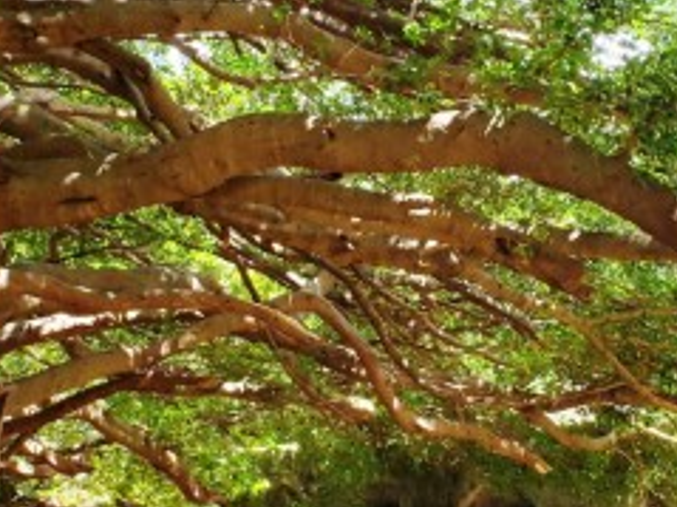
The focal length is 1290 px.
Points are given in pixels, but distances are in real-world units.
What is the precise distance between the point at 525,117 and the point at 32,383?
3630mm

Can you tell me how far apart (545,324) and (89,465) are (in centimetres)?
416

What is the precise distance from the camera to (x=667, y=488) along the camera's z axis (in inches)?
382

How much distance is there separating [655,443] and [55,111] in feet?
15.0

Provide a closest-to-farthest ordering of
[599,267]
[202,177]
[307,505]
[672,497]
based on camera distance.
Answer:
[202,177] → [599,267] → [672,497] → [307,505]

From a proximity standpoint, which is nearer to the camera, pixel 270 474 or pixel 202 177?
pixel 202 177

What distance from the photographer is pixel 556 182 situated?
370cm

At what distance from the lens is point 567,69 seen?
13.3 ft

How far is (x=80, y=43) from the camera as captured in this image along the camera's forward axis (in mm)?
4651

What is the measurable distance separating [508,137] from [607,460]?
22.3 ft

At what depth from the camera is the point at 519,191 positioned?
644 centimetres

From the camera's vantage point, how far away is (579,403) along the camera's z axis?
692cm

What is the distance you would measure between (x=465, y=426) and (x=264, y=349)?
2.24 m

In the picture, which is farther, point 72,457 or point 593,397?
point 72,457

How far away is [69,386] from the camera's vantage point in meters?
6.62

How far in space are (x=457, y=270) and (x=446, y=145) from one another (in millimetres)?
1831

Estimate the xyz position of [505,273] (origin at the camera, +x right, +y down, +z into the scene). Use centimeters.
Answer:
(98, 12, 747)

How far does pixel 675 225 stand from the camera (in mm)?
3613

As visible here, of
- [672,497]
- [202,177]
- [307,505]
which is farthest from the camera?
[307,505]

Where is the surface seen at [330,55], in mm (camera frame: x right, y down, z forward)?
(-26, -666, 4386)

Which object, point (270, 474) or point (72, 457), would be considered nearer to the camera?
point (72, 457)

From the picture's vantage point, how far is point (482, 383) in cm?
773

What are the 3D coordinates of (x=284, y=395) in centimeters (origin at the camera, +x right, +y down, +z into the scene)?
(-34, 90, 819)
